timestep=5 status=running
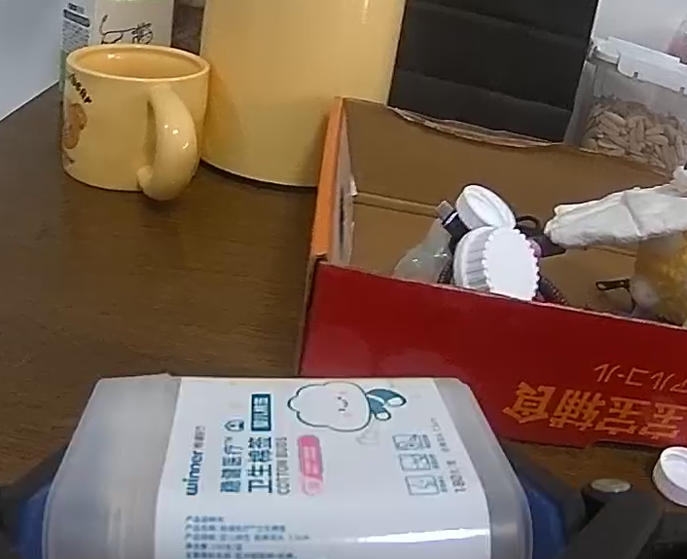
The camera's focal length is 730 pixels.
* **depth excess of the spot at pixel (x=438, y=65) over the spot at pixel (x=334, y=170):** 0.244 metres
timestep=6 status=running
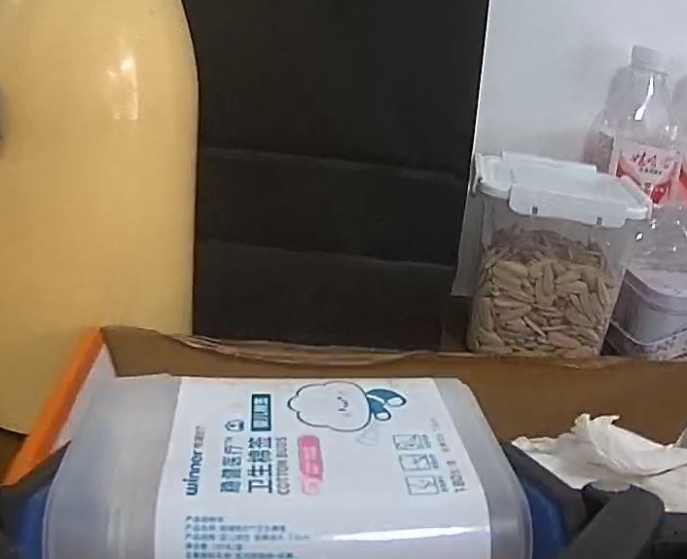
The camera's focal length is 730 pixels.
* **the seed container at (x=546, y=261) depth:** 0.469 metres
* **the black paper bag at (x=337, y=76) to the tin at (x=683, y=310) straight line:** 0.292 metres
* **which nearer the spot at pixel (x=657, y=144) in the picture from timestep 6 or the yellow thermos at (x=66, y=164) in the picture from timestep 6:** The yellow thermos at (x=66, y=164) in the picture from timestep 6
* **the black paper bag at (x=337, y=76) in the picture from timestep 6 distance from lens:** 0.441 metres
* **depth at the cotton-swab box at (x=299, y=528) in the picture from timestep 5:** 0.096 metres
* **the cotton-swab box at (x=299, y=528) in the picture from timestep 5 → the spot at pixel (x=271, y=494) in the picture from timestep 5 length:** 0.007 metres
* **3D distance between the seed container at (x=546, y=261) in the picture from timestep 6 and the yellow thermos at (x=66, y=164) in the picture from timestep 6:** 0.307 metres
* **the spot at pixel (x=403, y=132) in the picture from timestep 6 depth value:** 0.451 metres
